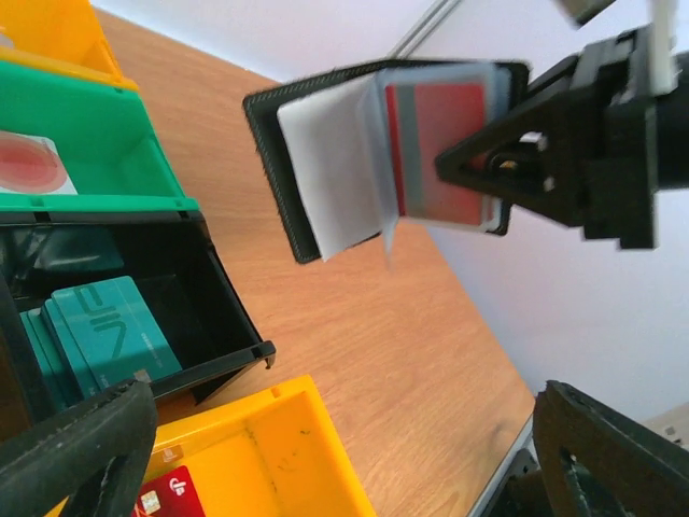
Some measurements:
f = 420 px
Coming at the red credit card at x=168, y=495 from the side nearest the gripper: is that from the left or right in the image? right
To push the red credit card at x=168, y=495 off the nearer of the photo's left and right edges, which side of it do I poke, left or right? right
